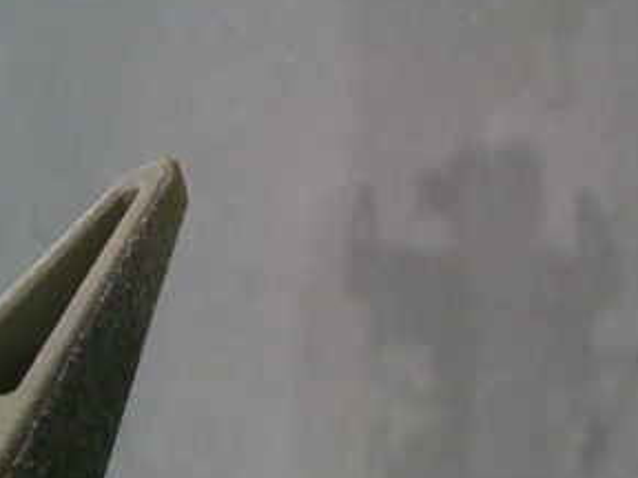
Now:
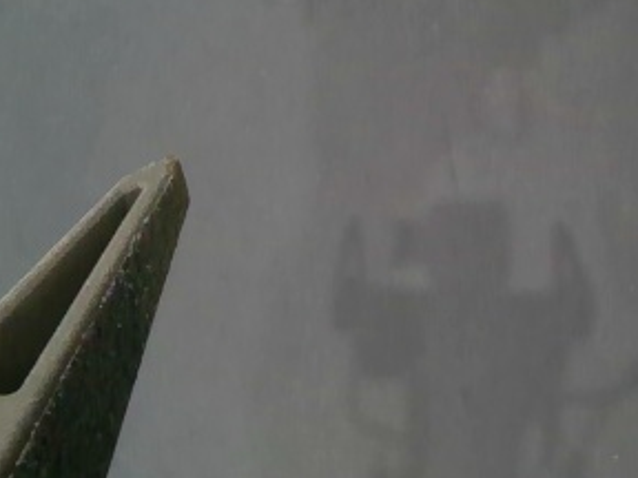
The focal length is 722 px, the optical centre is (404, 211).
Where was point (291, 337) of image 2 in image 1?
[310, 338]
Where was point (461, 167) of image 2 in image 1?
[496, 171]
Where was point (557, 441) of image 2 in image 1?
[580, 459]
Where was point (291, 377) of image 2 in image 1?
[309, 378]
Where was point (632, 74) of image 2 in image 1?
out of view
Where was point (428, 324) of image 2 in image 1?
[453, 332]
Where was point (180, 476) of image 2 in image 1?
[194, 470]
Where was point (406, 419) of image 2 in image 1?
[425, 427]
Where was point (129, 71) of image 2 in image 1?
[150, 54]
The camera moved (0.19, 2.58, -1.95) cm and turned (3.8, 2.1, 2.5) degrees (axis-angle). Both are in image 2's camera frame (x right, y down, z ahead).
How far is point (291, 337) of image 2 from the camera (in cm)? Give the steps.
Match in image 1: (310, 338)
Lens distortion: small
Corrected for the turn = (310, 338) rotated by (-3.8, -2.1, -2.5) degrees = (288, 394)
Shift in y = 394 - 337 = 57 px
Pixels from centre = 394 - 211 = 183 px
Depth = (focal length · move down - pixels from centre · move ahead) / shift = (722 · 2.58 - 183 · (-1.95)) / 57 = (1862.76 - (-356.85)) / 57 = 2219.61 / 57 = 38.9 cm
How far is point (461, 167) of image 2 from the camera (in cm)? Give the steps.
Match in image 1: (496, 171)
Lens distortion: small
Corrected for the turn = (496, 171) rotated by (-3.8, -2.1, -2.5) degrees = (468, 216)
Shift in y = 216 - 167 = 49 px
Pixels from centre = 216 - 211 = 5 px
Depth = (focal length · move down - pixels from centre · move ahead) / shift = (722 · 2.58 - 5 · (-1.95)) / 49 = (1862.76 - (-9.75)) / 49 = 1872.51 / 49 = 38.2 cm
